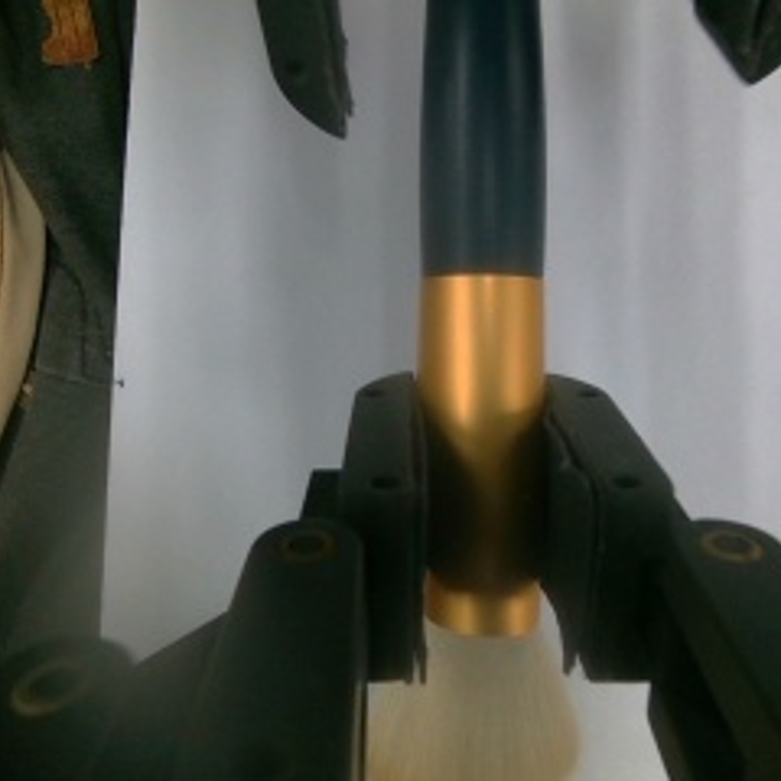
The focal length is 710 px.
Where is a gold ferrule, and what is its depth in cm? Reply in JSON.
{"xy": [483, 385], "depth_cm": 7.8}
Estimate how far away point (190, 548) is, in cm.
17.2
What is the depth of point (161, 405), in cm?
17.3
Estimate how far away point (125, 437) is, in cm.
17.5
